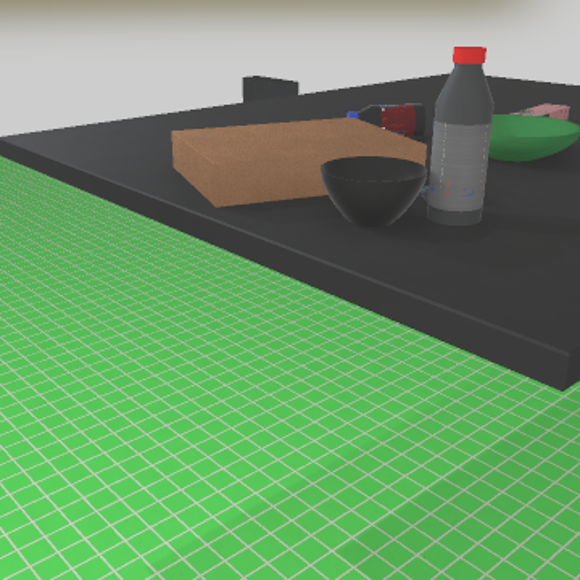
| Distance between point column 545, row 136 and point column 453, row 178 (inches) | 15.6 |
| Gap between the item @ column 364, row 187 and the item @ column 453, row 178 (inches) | 0.2 |
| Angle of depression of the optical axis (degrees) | 23 |
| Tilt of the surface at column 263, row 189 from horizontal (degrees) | 90 |
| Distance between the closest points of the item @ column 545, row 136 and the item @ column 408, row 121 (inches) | 2.3 |
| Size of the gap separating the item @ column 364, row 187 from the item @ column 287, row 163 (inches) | 1.8 |
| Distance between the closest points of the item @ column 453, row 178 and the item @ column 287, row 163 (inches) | 3.7 |
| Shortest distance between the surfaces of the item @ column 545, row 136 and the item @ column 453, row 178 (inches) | 7.8 |
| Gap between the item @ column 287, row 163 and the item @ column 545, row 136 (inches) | 4.2 |
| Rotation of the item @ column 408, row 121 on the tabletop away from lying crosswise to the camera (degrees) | 6 |
